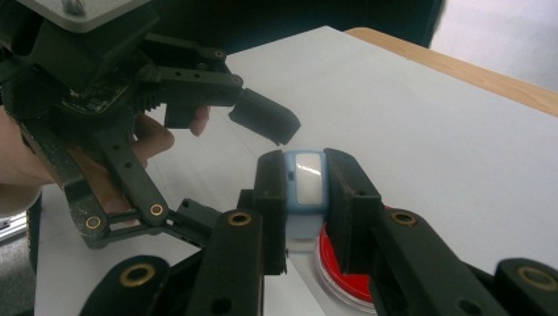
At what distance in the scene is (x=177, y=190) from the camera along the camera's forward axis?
0.886ft

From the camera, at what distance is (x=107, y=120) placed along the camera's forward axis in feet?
0.421

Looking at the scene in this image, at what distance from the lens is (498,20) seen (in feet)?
4.213

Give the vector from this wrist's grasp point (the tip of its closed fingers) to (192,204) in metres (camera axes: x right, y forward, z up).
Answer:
(-0.046, 0.011, -0.014)

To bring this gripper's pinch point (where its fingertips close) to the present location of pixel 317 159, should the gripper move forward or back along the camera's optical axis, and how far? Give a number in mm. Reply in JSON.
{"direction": "back", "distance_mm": 20}

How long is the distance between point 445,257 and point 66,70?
0.134 meters

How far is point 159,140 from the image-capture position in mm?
186

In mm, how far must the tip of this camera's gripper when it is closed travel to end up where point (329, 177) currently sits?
26

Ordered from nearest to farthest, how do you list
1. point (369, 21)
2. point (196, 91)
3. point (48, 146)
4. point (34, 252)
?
point (48, 146), point (196, 91), point (34, 252), point (369, 21)

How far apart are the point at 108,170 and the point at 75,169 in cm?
1.5

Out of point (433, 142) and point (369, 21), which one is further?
point (369, 21)

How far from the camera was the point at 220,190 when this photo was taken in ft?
0.873

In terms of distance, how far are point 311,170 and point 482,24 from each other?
1687mm

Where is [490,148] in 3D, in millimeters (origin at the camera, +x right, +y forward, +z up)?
(210, 281, 9)

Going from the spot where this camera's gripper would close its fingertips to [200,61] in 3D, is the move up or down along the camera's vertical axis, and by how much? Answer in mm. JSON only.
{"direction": "up", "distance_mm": 63}

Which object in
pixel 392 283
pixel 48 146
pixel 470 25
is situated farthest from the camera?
pixel 470 25

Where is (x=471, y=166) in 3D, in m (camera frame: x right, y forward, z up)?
(0.180, 0.265, -0.008)

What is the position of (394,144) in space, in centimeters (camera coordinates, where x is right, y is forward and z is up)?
(12.0, 29.6, 1.4)

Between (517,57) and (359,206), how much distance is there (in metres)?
1.698

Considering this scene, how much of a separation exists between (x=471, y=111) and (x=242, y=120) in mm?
289

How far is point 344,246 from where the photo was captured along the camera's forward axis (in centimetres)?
7.5

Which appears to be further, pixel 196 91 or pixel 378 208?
pixel 196 91

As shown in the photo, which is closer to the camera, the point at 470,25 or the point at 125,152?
the point at 125,152

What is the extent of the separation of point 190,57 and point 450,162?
0.247 metres

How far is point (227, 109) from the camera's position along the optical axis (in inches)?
14.36

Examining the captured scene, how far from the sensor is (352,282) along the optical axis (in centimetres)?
18.1

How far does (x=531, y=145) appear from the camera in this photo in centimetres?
28.0
